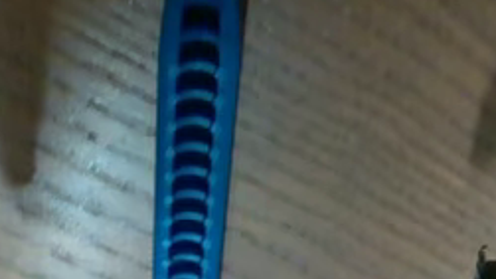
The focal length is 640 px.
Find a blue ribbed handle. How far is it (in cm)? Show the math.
Pixel: (200, 46)
Edge pixels: (157, 151), (230, 157)
Size in pixels = sqrt((230 - 157)**2 + (157 - 151)**2) = 73 px
True size ~ 1.1 cm
Depth = focal length * true size / size in pixels = 640 * 1.1 / 73 = 9.6 cm
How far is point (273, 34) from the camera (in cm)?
9.5
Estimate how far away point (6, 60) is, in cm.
9.5
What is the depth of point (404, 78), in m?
0.100
